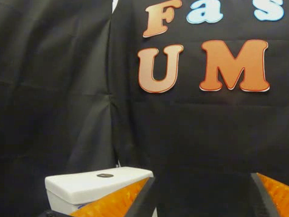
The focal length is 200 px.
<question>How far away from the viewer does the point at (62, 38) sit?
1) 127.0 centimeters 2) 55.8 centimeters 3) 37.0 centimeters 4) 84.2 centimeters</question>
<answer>1</answer>
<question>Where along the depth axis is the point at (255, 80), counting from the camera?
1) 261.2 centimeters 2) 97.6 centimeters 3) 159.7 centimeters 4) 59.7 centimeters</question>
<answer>2</answer>
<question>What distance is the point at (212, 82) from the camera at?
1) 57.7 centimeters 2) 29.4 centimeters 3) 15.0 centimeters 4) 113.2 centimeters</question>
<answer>4</answer>
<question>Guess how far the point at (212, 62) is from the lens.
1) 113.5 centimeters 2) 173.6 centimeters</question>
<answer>1</answer>
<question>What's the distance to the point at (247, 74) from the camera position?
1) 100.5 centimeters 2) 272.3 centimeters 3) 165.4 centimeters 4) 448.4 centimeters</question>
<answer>1</answer>
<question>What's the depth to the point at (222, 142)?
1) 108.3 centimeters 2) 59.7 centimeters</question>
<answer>1</answer>
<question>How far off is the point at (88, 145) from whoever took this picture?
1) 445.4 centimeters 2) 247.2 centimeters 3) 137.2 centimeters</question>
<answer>3</answer>
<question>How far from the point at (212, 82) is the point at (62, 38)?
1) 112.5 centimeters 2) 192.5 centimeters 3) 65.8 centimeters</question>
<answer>1</answer>
